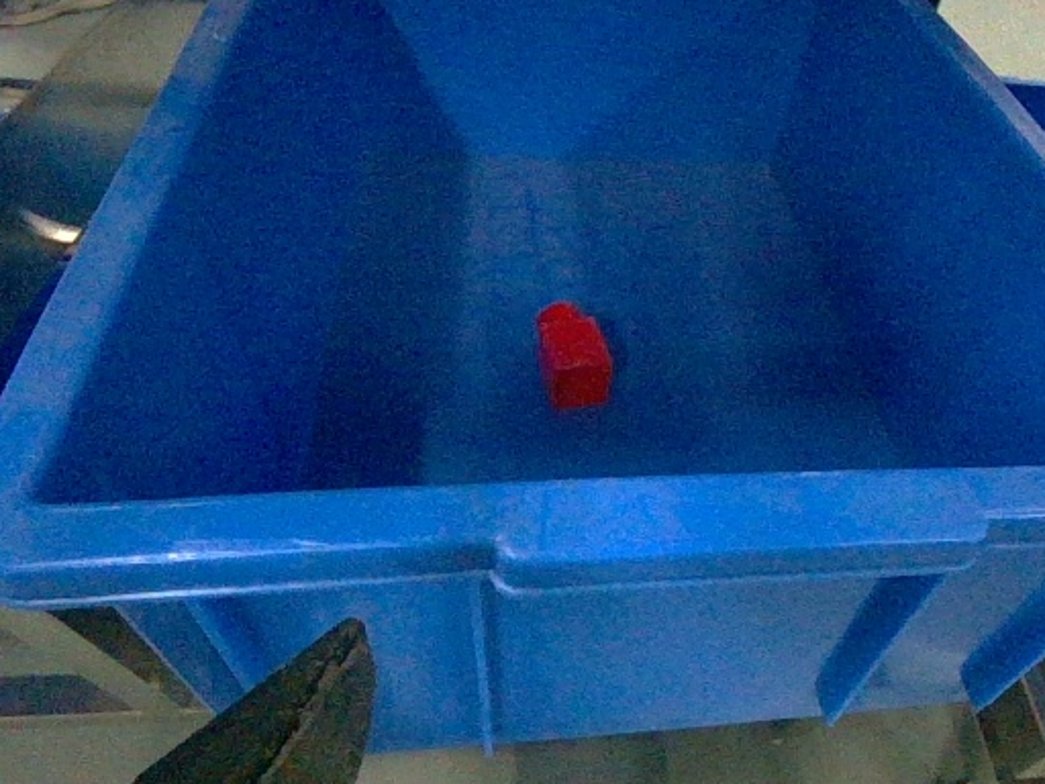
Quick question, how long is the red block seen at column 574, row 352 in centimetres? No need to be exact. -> 6 centimeters
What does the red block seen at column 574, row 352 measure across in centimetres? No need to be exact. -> 4 centimeters
